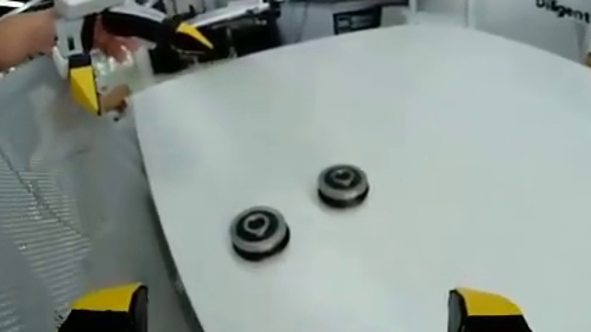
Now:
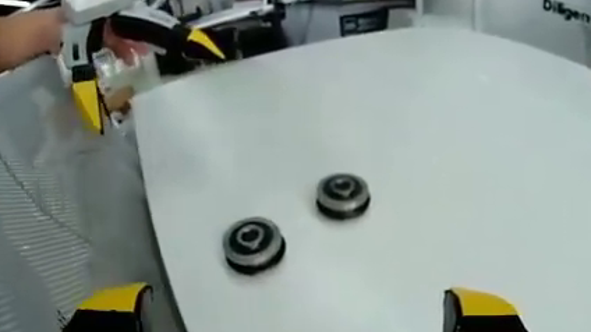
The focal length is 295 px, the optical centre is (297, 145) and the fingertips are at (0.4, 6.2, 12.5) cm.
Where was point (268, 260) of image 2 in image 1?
[273, 247]
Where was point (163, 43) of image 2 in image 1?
[154, 38]
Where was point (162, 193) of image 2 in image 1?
[165, 185]
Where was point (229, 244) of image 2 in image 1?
[236, 232]
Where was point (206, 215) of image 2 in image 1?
[212, 205]
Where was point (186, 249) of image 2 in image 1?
[193, 236]
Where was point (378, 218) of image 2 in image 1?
[377, 208]
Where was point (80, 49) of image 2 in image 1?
[75, 41]
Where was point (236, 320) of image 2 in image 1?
[244, 305]
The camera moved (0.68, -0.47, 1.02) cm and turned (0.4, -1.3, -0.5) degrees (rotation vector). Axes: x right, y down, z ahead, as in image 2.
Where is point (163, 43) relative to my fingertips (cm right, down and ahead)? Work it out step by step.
In image 1: (154, 38)
Lens distortion: too large to triangulate
Depth ≈ 27.2 cm
Right of the camera ≈ -13.9 cm
Down from the camera ≈ -10.6 cm
From the fingertips = (right, down, depth) − fingertips = (-13.9, -10.6, 27.2) − (0.4, 6.2, 12.5) = (-14.3, -16.8, 14.7) cm
Between the fingers? no
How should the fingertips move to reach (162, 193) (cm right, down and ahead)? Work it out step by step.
In image 1: (165, 185)
Lens distortion: too large to triangulate
Depth ≈ 27.5 cm
Right of the camera ≈ -13.7 cm
Down from the camera ≈ 4.8 cm
From the fingertips = (right, down, depth) − fingertips = (-13.7, 4.8, 27.5) − (0.4, 6.2, 12.5) = (-14.1, -1.4, 15.0) cm
Between the fingers? no
